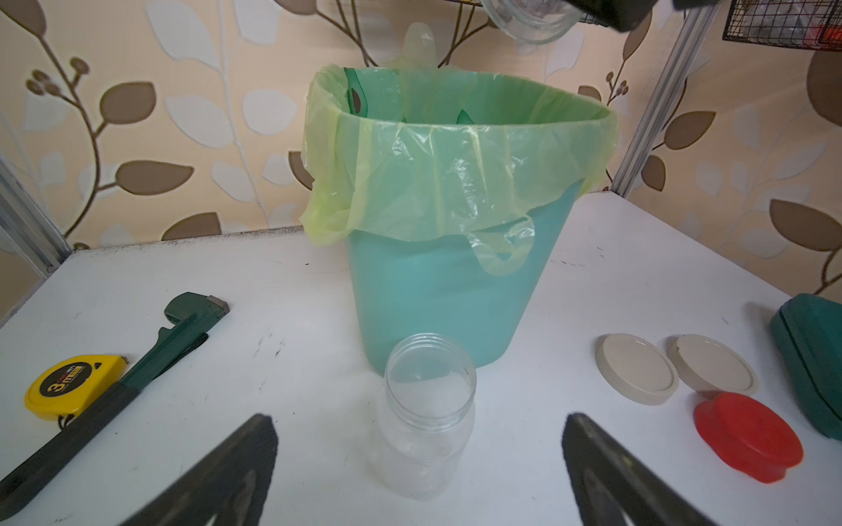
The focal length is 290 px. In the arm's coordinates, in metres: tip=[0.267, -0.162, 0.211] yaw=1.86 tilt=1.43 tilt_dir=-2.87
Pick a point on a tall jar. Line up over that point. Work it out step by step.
Tall jar: at (437, 362)
Where the gripper would land: below the image
Offset right in the image ≈ 0.019 m
Offset up in the image ≈ 0.082 m
Image right, in the arm's axes = (cos(yaw), sin(yaw)) = (cos(1.86), sin(1.86)) = (-0.285, 0.958)
Image up, in the arm's axes = (-sin(yaw), cos(yaw)) = (-0.958, -0.285)
Move = offset right × image right + offset up × image up = 0.019 × (-0.285, 0.958) + 0.082 × (-0.958, -0.285) = (-0.084, -0.005) m
Goal = tip + move = (0.267, -0.162) + (-0.084, -0.005) = (0.183, -0.167) m
Distance to move = √((-0.084)² + (-0.005)²) = 0.084 m
Already lined up (within 0.02 m)? 0.084 ≥ 0.02, so no
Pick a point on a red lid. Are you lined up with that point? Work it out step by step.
Red lid: at (741, 428)
Where the gripper would land: below the image
Offset right in the image ≈ 0.324 m
Offset up in the image ≈ 0.092 m
Image right, in the arm's axes = (cos(yaw), sin(yaw)) = (cos(1.86), sin(1.86)) = (-0.285, 0.958)
Image up, in the arm's axes = (-sin(yaw), cos(yaw)) = (-0.958, -0.285)
Move = offset right × image right + offset up × image up = 0.324 × (-0.285, 0.958) + 0.092 × (-0.958, -0.285) = (-0.180, 0.284) m
Goal = tip + move = (0.267, -0.162) + (-0.180, 0.284) = (0.087, 0.122) m
Distance to move = √((-0.180)² + 0.284²) = 0.336 m
Lined up (within 0.02 m)? 0.336 ≥ 0.02, so no
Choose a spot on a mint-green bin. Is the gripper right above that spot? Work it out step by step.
Mint-green bin: at (451, 161)
Where the gripper would land: below the image
Offset right in the image ≈ 0.014 m
Offset up in the image ≈ 0.109 m
Image right, in the arm's axes = (cos(yaw), sin(yaw)) = (cos(1.86), sin(1.86)) = (-0.285, 0.958)
Image up, in the arm's axes = (-sin(yaw), cos(yaw)) = (-0.958, -0.285)
Move = offset right × image right + offset up × image up = 0.014 × (-0.285, 0.958) + 0.109 × (-0.958, -0.285) = (-0.108, -0.018) m
Goal = tip + move = (0.267, -0.162) + (-0.108, -0.018) = (0.159, -0.180) m
Distance to move = √((-0.108)² + (-0.018)²) = 0.109 m
Lined up (within 0.02 m)? 0.109 ≥ 0.02, so no
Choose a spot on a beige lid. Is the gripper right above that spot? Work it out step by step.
Beige lid: at (638, 371)
Where the gripper would land: below the image
Offset right in the image ≈ 0.269 m
Offset up in the image ≈ 0.157 m
Image right, in the arm's axes = (cos(yaw), sin(yaw)) = (cos(1.86), sin(1.86)) = (-0.285, 0.958)
Image up, in the arm's axes = (-sin(yaw), cos(yaw)) = (-0.958, -0.285)
Move = offset right × image right + offset up × image up = 0.269 × (-0.285, 0.958) + 0.157 × (-0.958, -0.285) = (-0.227, 0.213) m
Goal = tip + move = (0.267, -0.162) + (-0.227, 0.213) = (0.040, 0.051) m
Distance to move = √((-0.227)² + 0.213²) = 0.311 m
Lined up (within 0.02 m)? 0.311 ≥ 0.02, so no
